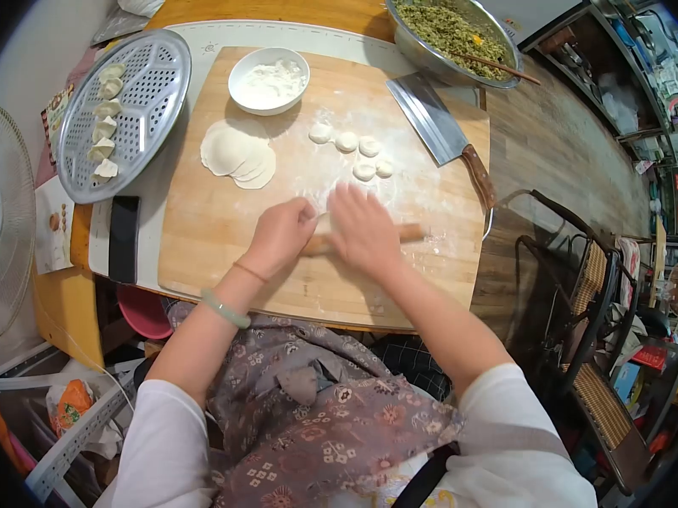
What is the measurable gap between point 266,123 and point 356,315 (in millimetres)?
359

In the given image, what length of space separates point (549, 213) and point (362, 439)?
163.6 cm

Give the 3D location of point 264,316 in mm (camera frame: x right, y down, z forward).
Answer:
(-126, 106, 420)

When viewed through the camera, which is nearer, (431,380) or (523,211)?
(431,380)

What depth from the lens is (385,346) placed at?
0.47 m

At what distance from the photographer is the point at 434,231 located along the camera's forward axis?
44.5 cm

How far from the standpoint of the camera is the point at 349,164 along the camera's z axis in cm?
41.2

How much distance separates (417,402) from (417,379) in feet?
0.77

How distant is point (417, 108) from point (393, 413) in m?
0.49

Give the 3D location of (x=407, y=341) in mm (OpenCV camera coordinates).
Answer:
(130, 167, 466)

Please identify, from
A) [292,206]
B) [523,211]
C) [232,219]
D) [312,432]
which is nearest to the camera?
[312,432]

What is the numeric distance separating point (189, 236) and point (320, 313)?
255mm

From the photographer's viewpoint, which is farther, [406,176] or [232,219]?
[406,176]

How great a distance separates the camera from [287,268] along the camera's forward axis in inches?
16.02

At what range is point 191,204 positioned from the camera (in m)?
0.38

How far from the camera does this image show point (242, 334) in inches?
16.67

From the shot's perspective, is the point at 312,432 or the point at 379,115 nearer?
the point at 312,432

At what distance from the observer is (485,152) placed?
17.90 inches

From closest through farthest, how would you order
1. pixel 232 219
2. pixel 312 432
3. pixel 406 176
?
pixel 312 432 < pixel 232 219 < pixel 406 176

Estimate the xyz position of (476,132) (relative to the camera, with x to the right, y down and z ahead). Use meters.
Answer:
(0.289, -0.258, 0.455)

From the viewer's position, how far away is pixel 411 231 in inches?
16.16

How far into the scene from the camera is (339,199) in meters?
0.39

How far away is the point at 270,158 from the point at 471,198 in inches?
14.78
